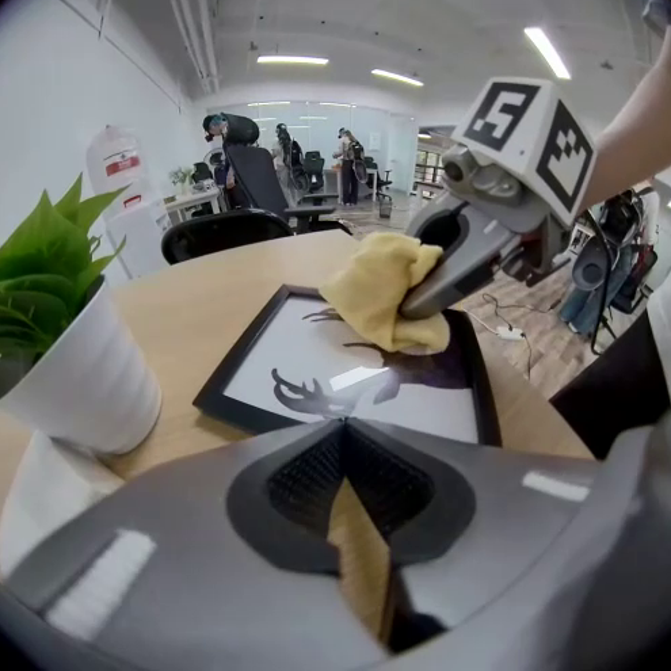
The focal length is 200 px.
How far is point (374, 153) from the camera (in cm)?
412.2
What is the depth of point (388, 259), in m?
0.137
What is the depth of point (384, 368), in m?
0.146
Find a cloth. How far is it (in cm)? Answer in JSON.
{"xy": [385, 292], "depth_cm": 14.5}
